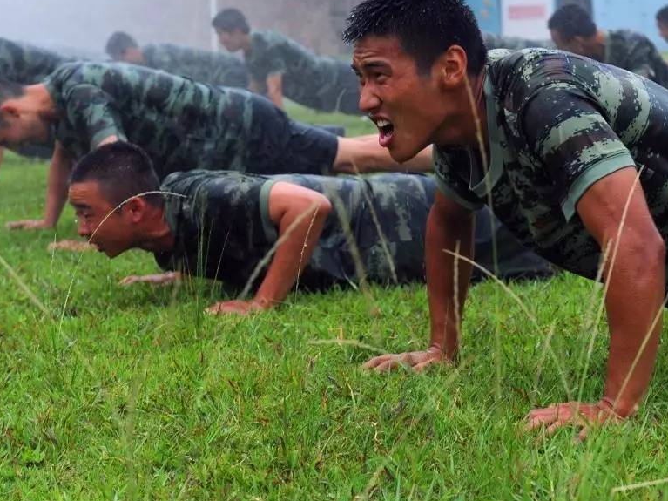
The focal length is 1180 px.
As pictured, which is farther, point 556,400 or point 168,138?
point 168,138

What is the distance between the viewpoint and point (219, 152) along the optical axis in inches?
245

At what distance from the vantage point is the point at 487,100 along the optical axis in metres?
2.92

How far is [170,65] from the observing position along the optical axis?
41.2 feet

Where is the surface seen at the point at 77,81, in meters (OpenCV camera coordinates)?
(-1.27, -0.84, 5.93)

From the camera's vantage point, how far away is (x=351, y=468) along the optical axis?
8.62ft

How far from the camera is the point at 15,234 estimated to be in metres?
6.93

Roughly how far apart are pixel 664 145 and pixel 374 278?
6.97 feet

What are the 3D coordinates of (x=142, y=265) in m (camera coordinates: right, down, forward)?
(-0.91, 0.07, 5.71)

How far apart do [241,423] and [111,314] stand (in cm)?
167

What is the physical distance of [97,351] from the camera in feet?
12.6

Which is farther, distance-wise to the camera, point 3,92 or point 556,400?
point 3,92

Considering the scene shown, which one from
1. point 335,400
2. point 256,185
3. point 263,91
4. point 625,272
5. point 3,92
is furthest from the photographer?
point 263,91

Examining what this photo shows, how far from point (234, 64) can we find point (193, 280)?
8289 mm

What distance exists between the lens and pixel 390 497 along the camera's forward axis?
2.41 m

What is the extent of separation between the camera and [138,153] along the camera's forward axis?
15.0ft

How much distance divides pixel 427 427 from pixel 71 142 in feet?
12.5

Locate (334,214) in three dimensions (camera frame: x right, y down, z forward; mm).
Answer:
(4, -149, 4903)

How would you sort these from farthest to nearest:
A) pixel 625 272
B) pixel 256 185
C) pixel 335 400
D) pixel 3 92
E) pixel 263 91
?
pixel 263 91
pixel 3 92
pixel 256 185
pixel 335 400
pixel 625 272

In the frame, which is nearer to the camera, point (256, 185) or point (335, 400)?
point (335, 400)

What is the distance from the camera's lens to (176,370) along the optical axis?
346 centimetres

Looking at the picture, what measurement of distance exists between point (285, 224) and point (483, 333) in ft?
3.35

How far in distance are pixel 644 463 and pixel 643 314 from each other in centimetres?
33
